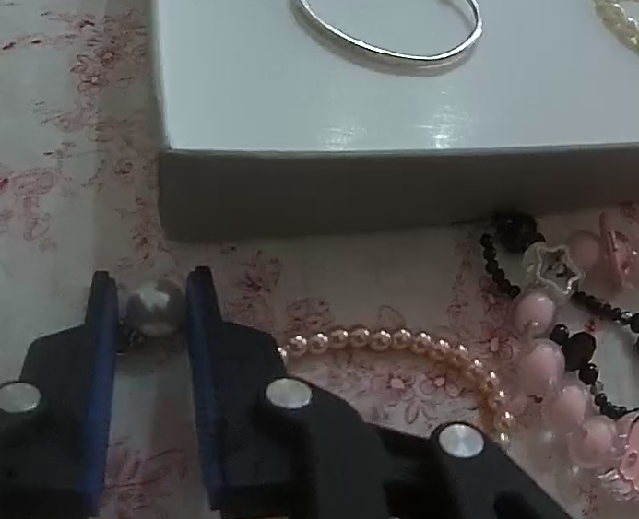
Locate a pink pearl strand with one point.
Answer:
(393,355)

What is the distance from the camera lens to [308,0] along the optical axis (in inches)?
7.43

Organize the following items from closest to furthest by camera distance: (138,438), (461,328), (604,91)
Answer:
(138,438), (461,328), (604,91)

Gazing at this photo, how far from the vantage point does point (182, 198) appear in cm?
11.9

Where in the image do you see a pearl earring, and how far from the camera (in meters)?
(155, 306), 0.122 meters

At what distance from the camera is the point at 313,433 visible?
0.237ft

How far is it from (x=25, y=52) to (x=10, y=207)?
0.062m

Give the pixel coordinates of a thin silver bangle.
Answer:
(385, 5)

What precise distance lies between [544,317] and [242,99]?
0.105 m

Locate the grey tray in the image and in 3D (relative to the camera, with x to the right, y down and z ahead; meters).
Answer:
(431, 183), at (0.026, -0.016, 0.130)

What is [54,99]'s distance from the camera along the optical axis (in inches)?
5.87

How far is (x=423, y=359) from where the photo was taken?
13.6 centimetres

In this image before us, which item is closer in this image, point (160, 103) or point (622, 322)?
point (160, 103)

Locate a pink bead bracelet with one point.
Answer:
(616, 396)

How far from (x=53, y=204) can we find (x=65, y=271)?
0.067 ft

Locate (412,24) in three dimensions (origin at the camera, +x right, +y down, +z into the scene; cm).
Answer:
(3.7, -8.2, 19.3)

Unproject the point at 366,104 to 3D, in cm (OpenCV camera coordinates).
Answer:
(1.5, -4.6, 16.9)

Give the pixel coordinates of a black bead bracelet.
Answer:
[606, 340]

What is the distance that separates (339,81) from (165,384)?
106 millimetres

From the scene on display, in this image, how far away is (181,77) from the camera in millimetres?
159

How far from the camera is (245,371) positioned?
0.086 metres

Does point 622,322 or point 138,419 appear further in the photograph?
point 622,322

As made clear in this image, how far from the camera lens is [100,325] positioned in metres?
0.090
